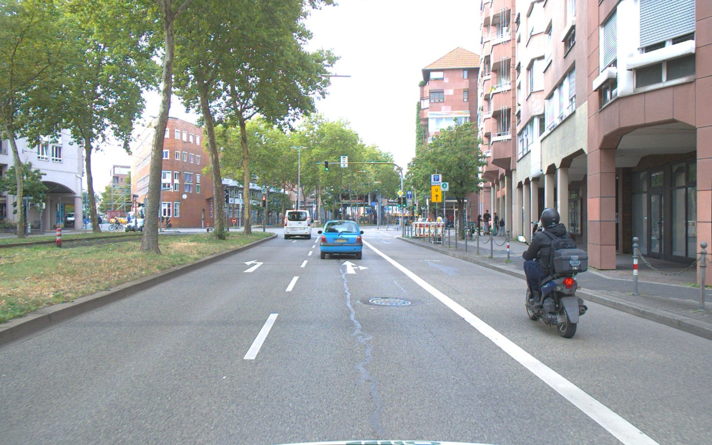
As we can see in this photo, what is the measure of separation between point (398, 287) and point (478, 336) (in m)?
5.42

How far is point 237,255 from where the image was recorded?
876 inches

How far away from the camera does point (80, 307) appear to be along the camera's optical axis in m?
9.08

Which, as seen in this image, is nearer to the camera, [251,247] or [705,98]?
[705,98]

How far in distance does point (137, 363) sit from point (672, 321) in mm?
7610

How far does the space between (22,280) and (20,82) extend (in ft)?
97.7

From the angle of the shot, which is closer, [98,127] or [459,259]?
[459,259]

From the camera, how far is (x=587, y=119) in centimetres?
1833

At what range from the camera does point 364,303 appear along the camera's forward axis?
34.4 feet

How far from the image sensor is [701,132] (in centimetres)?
1221

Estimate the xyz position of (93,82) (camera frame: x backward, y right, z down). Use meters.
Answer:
(-41.50, -18.60, -8.98)

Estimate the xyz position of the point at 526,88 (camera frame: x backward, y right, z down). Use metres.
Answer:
(-32.49, 8.91, -6.77)

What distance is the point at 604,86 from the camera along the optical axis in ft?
52.1

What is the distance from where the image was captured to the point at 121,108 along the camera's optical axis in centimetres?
4925

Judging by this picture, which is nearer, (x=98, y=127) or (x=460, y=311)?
(x=460, y=311)

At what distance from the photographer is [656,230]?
19.8 metres

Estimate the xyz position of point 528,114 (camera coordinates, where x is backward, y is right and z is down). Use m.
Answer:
(-31.33, 8.70, -5.20)

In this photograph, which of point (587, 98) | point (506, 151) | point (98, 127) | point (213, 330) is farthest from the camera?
point (98, 127)

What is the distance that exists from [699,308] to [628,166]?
47.4 feet

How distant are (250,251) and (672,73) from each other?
55.8ft

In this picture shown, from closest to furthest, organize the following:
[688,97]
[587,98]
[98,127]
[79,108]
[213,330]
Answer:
[213,330]
[688,97]
[587,98]
[79,108]
[98,127]

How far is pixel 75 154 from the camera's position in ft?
233

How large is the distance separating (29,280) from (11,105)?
35.2m
